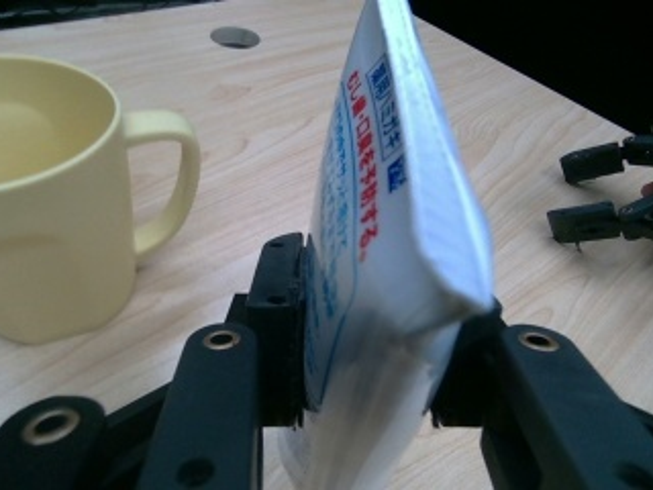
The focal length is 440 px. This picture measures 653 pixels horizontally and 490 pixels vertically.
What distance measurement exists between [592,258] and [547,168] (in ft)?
0.328

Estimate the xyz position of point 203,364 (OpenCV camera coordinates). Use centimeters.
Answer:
(-1.9, 1.8, 6.7)

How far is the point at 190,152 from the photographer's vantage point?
7.56 inches

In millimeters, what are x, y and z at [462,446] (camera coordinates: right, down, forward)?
(63, 93, 206)

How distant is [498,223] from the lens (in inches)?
12.57

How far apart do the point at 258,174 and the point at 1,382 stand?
18.9 centimetres

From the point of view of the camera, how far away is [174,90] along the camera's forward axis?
14.16 inches

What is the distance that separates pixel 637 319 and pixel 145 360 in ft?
0.946

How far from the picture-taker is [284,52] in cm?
43.9

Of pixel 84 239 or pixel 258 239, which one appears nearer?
pixel 84 239

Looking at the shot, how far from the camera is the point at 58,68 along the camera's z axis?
17.9 cm

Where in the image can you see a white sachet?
[388, 215]

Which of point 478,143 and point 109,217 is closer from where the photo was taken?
point 109,217

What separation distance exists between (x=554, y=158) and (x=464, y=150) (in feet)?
0.279

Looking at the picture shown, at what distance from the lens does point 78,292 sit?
18.2 centimetres

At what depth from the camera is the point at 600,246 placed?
322 millimetres

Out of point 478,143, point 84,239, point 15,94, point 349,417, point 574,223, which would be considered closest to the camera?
point 349,417

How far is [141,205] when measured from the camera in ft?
0.884
